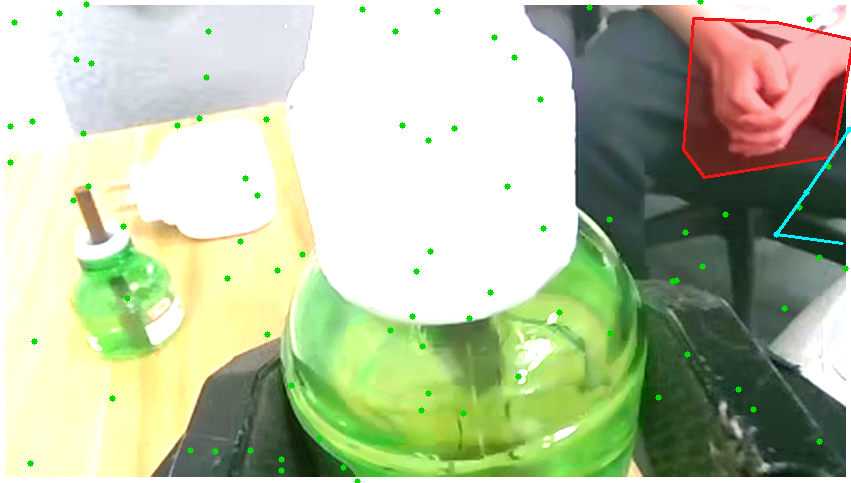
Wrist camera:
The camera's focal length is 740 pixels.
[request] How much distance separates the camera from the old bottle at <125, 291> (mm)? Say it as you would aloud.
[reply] three hundred fourteen millimetres
